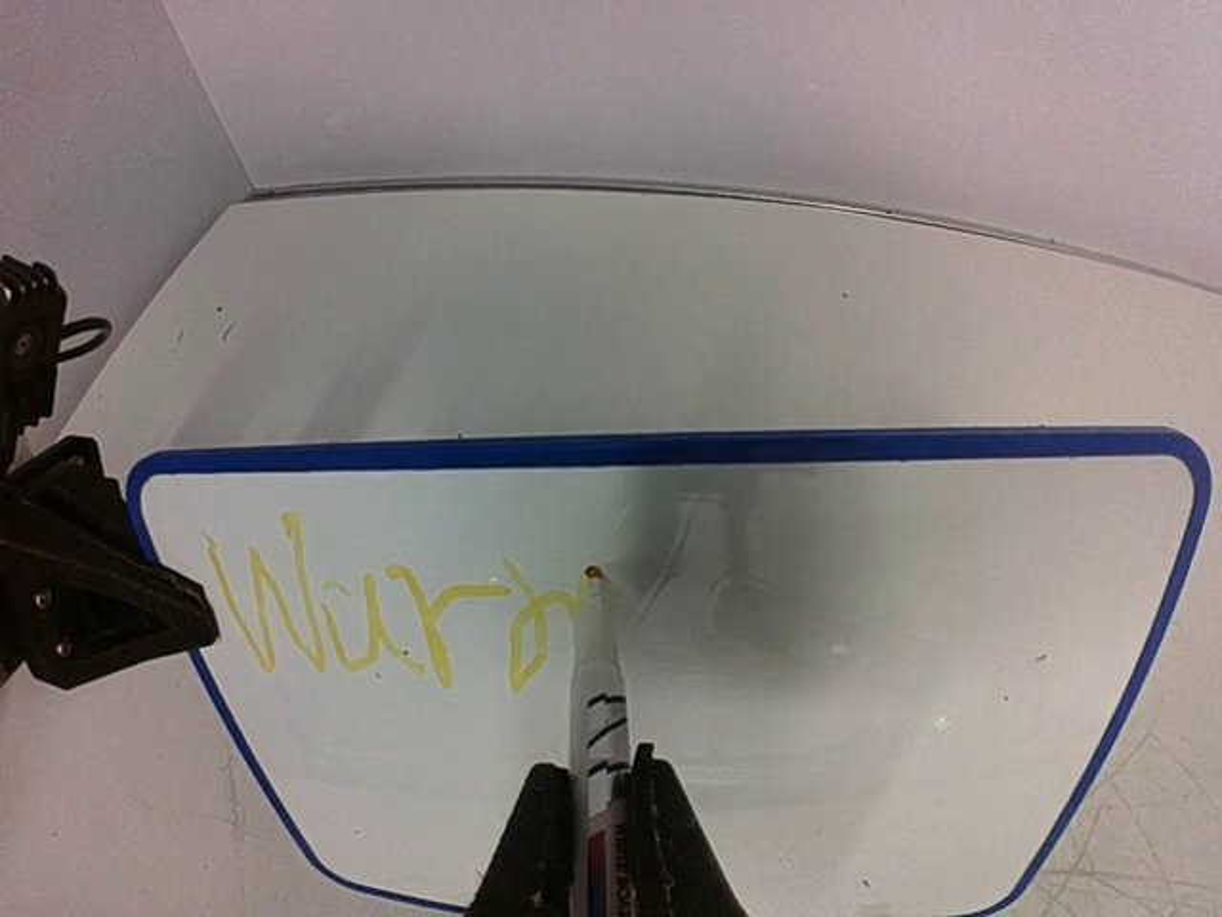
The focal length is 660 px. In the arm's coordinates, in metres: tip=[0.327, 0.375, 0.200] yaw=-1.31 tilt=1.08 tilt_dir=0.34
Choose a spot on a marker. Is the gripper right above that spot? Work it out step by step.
Marker: pixel (600, 749)
Going straight down, the gripper lands at: (670, 833)
Offset right in the picture ≈ -0.002 m
Offset up in the picture ≈ 0.006 m
Picture right, in the arm's axes = (cos(yaw), sin(yaw)) = (cos(-1.31), sin(-1.31)) = (0.258, -0.966)
Picture up, in the arm's axes = (-sin(yaw), cos(yaw)) = (0.966, 0.258)
Move = offset right × picture right + offset up × picture up = -0.002 × (0.258, -0.966) + 0.006 × (0.966, 0.258) = (0.005, 0.003) m
Target = tip + move = (0.327, 0.375) + (0.005, 0.003) = (0.332, 0.378) m
Length of the move = √(0.005² + 0.003²) = 0.006 m
Lined up (within 0.02 m)? 0.006 < 0.02, so yes
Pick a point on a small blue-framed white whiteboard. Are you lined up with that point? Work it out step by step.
Small blue-framed white whiteboard: pixel (892, 631)
Going straight down, the gripper lands at: (670, 833)
Offset right in the picture ≈ 0.062 m
Offset up in the picture ≈ 0.036 m
Picture right, in the arm's axes = (cos(yaw), sin(yaw)) = (cos(-1.31), sin(-1.31)) = (0.258, -0.966)
Picture up, in the arm's axes = (-sin(yaw), cos(yaw)) = (0.966, 0.258)
Move = offset right × picture right + offset up × picture up = 0.062 × (0.258, -0.966) + 0.036 × (0.966, 0.258) = (0.051, -0.051) m
Target = tip + move = (0.327, 0.375) + (0.051, -0.051) = (0.378, 0.324) m
Length of the move = √(0.051² + (-0.051)²) = 0.072 m
Lined up (within 0.02 m)? 0.072 ≥ 0.02, so no
